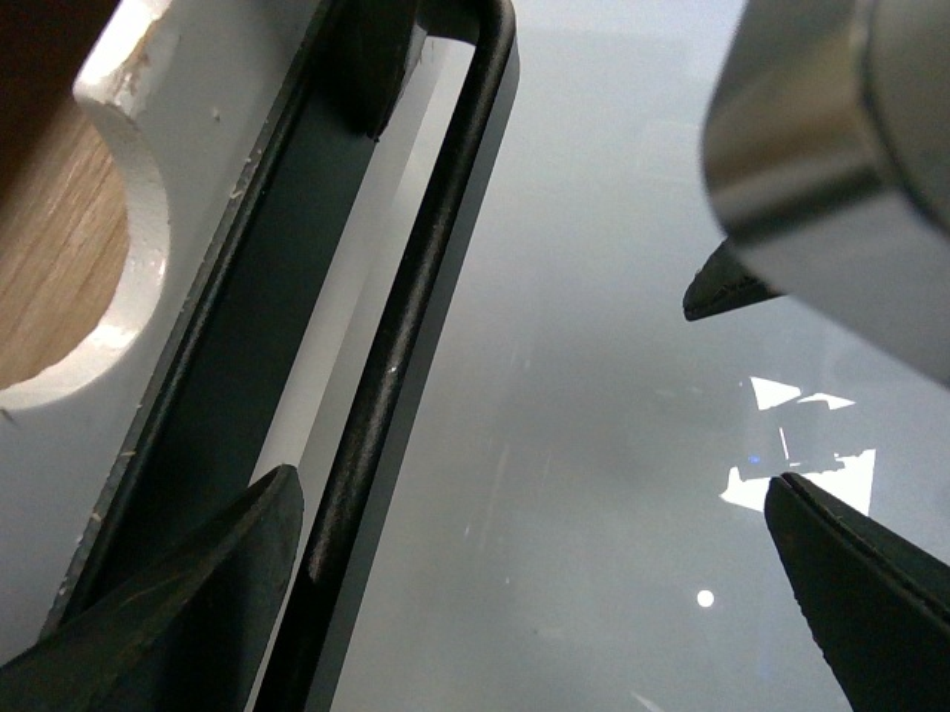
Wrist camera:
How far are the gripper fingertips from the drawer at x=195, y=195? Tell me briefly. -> Measured from the fingertips, the drawer at x=195, y=195 is 0.07m away.
